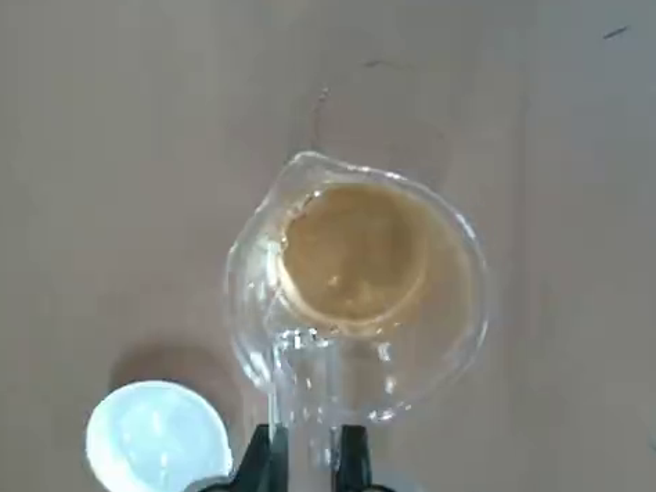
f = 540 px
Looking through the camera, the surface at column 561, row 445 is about 267 millimetres away.
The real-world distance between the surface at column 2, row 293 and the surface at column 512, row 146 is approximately 249 millimetres.
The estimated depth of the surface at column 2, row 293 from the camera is 259 millimetres.
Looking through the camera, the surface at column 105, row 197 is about 249 millimetres away.
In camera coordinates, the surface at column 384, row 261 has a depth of 236 millimetres.
